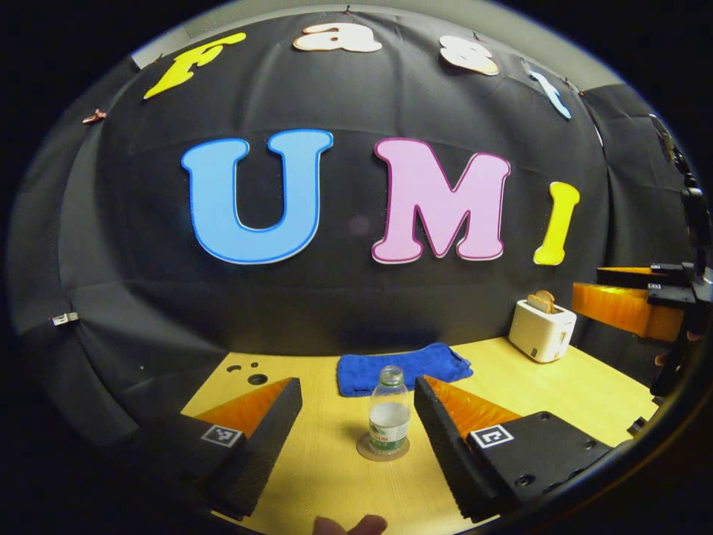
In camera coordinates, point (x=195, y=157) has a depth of 39 cm.
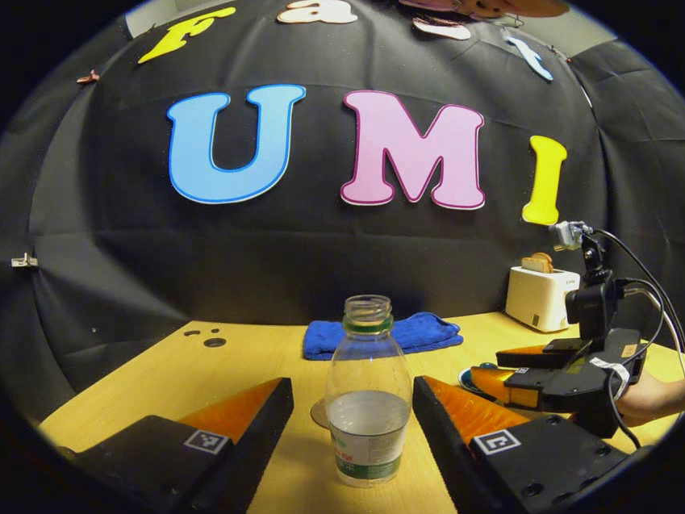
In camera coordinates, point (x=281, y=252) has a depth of 56 cm.
